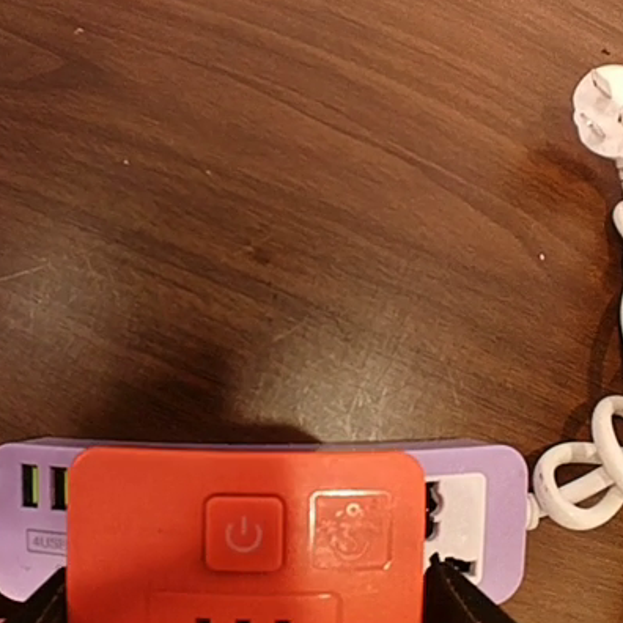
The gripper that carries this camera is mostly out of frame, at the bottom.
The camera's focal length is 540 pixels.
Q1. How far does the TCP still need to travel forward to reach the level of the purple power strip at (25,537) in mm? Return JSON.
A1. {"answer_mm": 36}

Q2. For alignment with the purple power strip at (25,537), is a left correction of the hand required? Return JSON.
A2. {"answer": true}

